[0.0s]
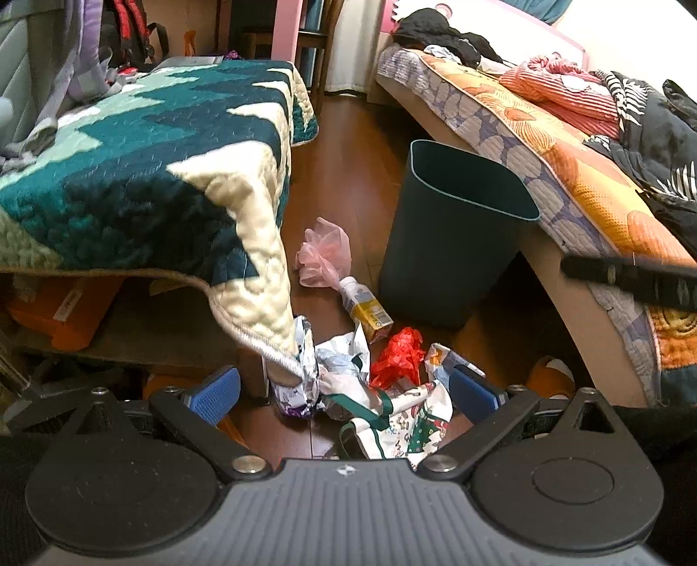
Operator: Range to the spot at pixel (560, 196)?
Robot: about 17.4 inches
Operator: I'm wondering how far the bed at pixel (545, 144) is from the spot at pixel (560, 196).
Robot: about 4.5 inches
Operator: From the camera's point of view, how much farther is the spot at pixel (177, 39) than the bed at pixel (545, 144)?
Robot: about 11.1 inches
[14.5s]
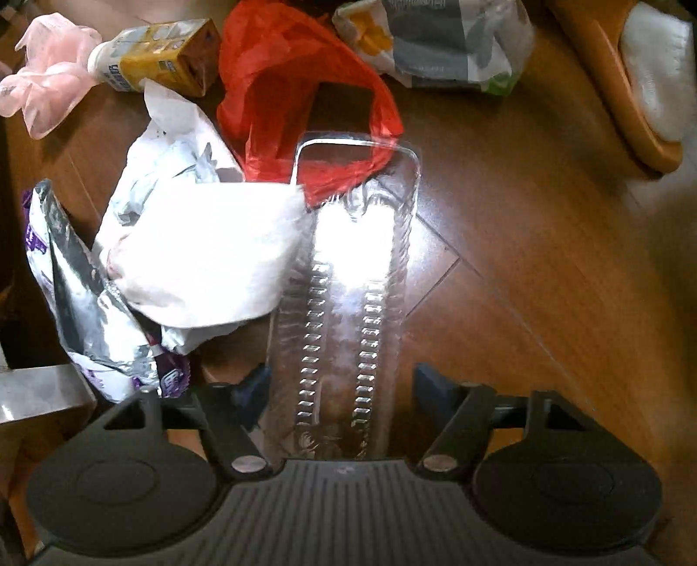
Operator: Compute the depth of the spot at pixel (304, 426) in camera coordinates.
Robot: about 6.5 inches
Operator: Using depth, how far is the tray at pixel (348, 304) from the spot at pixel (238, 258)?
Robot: about 3.1 inches
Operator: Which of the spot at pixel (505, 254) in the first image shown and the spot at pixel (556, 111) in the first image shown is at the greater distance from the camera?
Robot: the spot at pixel (556, 111) in the first image shown
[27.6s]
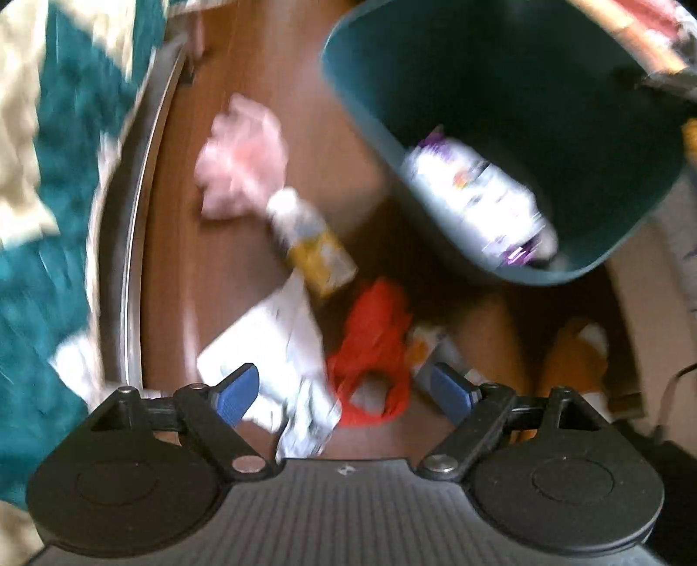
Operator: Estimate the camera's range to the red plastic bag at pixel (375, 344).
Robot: about 11.7 inches
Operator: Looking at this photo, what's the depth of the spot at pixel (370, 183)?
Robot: about 17.5 inches
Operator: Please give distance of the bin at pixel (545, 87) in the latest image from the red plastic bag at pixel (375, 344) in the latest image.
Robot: about 12.5 inches
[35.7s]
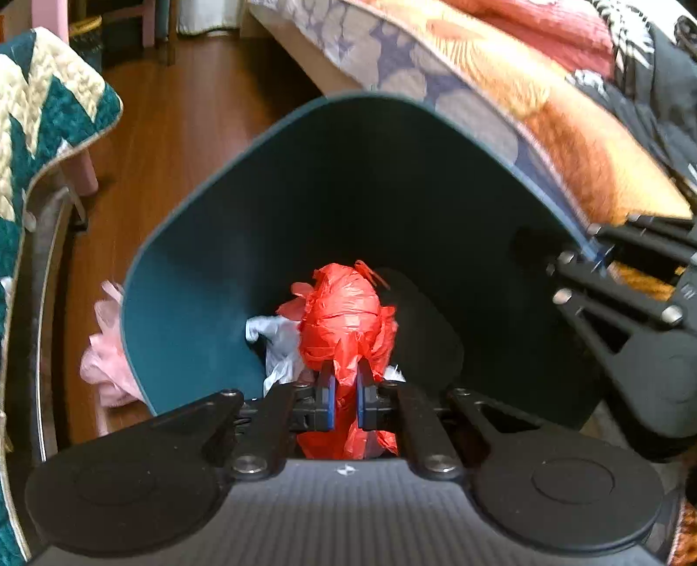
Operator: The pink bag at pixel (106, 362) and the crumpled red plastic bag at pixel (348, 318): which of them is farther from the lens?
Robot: the pink bag
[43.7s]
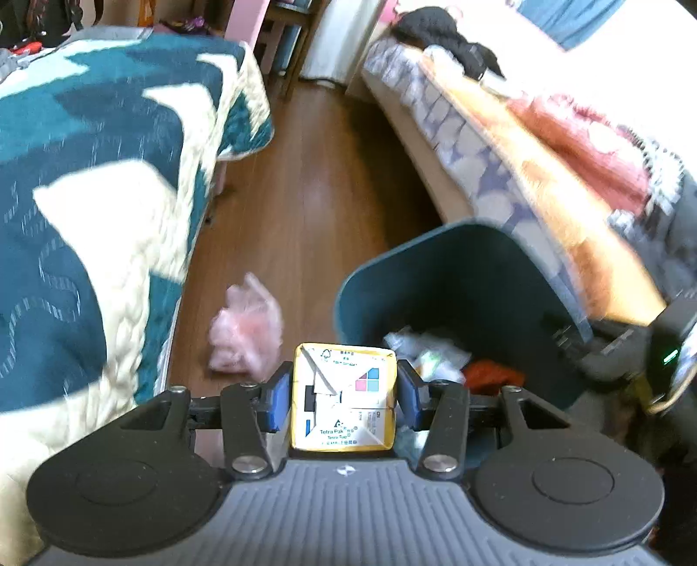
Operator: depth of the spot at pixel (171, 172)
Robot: about 6.8 inches
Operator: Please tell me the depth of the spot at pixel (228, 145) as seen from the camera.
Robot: about 19.5 inches
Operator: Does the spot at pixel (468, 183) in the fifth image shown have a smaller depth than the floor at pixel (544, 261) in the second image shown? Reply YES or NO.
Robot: NO
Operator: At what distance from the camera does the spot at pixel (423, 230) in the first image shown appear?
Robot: about 18.3 inches
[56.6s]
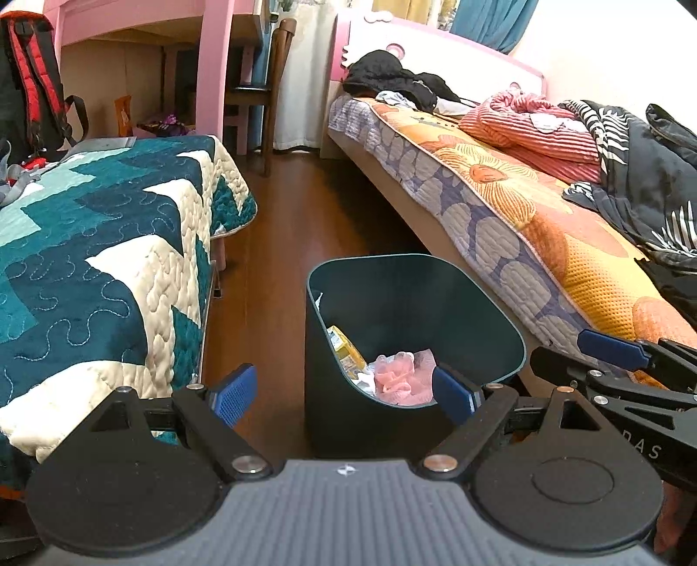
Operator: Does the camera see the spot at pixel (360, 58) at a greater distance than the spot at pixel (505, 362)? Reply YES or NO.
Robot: YES
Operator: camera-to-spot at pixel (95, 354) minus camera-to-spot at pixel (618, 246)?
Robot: about -9.0 inches
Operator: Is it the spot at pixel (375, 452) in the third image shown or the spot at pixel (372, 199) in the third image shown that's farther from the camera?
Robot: the spot at pixel (372, 199) in the third image shown
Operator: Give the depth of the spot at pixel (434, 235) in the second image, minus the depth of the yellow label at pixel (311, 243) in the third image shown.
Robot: -6.7 inches
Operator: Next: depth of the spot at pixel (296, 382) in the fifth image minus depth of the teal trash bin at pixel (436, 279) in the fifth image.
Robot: about -10.8 inches
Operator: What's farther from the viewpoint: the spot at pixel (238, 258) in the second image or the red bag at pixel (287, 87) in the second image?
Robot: the red bag at pixel (287, 87) in the second image
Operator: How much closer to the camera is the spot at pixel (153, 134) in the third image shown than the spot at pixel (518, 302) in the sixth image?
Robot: 6.3 inches
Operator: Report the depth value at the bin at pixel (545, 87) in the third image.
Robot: about 9.4 inches
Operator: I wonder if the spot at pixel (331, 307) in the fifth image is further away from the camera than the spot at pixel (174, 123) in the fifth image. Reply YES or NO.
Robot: YES
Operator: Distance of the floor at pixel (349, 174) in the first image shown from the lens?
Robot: about 39.5 inches
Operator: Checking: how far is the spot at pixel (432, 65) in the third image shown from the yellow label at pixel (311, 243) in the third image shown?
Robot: about 8.9 inches
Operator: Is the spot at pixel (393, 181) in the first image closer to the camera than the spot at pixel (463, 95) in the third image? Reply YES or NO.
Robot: NO
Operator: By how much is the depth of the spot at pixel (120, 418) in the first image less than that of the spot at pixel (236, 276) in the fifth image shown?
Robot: 20.4 inches
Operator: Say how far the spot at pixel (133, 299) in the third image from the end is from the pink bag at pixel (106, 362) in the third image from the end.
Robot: about 8.1 inches
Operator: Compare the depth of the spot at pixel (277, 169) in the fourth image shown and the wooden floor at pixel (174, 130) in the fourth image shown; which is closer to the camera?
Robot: the spot at pixel (277, 169) in the fourth image shown
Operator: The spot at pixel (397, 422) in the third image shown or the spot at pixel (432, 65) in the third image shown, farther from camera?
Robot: the spot at pixel (397, 422) in the third image shown
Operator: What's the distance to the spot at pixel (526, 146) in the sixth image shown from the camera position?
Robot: about 26.1 inches
